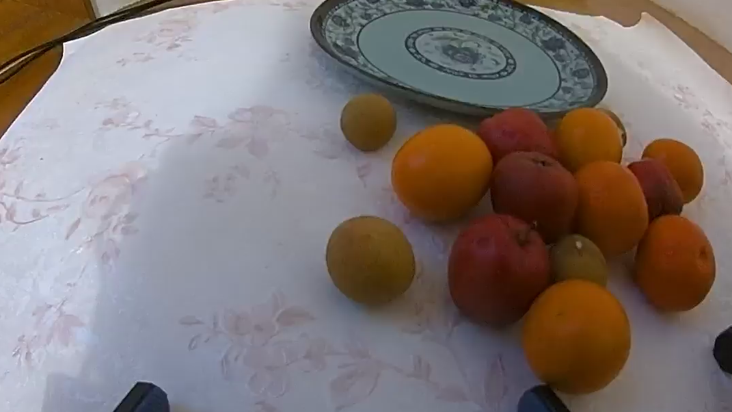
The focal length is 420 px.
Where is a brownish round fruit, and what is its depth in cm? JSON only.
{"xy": [368, 117], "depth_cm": 16.0}
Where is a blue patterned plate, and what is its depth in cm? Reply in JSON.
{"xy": [460, 49], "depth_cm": 22.2}
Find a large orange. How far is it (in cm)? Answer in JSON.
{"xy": [577, 337], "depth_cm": 9.0}
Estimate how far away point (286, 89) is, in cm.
20.0
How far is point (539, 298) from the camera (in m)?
0.10
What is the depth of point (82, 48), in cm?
26.8
